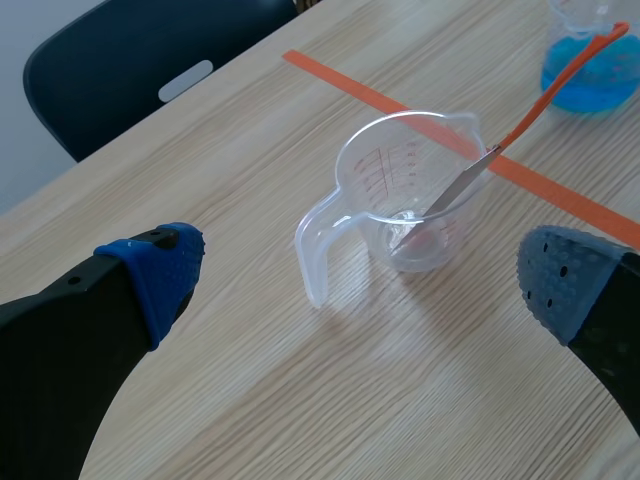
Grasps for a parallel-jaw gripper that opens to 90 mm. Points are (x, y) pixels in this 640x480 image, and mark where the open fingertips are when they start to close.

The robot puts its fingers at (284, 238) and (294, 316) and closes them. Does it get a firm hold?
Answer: No

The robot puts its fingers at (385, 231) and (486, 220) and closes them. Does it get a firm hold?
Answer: No

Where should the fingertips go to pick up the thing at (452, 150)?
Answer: [[410, 198], [438, 276]]

